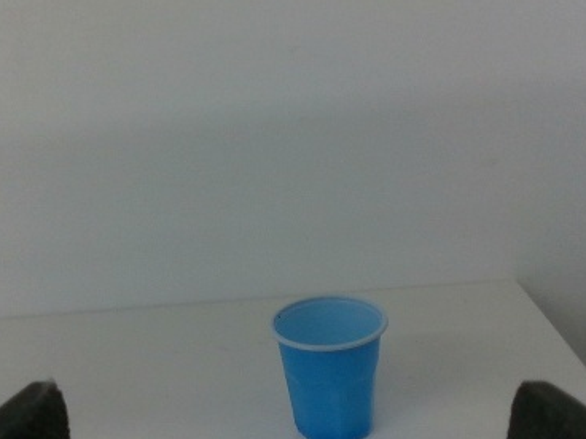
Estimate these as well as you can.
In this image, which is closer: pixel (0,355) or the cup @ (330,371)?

cup @ (330,371)

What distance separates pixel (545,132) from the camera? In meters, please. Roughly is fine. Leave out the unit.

0.62

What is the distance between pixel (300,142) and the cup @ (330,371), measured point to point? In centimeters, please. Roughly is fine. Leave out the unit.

25

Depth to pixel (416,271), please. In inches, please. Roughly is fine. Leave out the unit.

26

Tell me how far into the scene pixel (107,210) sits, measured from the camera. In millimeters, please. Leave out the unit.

624

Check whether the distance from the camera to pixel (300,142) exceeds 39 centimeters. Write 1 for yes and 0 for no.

1

